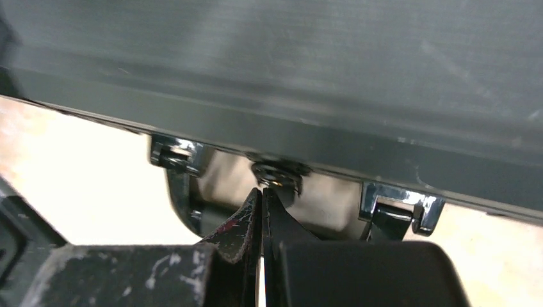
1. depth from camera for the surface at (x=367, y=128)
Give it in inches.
3.3 in
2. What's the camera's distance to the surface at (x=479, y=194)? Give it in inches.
3.2 in
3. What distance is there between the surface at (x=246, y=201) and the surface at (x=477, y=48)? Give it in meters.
0.098 m
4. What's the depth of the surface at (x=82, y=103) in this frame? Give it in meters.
0.115 m
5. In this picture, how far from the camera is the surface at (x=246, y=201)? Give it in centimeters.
12.0 cm
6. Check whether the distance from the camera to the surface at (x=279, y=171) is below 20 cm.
yep
